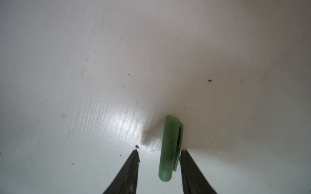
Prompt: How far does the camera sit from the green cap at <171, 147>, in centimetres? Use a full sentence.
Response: The green cap at <171, 147> appears at a camera distance of 9.4 cm.

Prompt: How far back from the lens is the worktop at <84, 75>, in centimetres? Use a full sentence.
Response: The z-distance from the camera to the worktop at <84, 75> is 9.3 cm.

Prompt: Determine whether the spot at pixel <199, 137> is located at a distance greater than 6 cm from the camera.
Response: yes

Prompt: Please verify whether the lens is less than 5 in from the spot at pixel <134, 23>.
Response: yes

